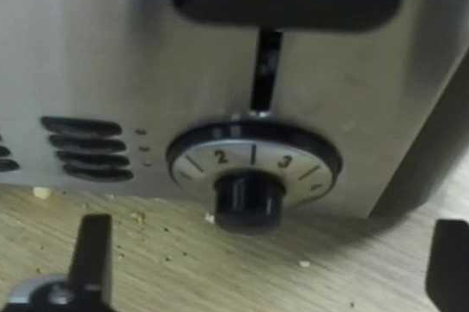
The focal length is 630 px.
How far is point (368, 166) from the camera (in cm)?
17.9
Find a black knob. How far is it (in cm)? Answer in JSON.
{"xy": [249, 190], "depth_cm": 17.7}
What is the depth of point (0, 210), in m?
0.242
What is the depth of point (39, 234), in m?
0.237
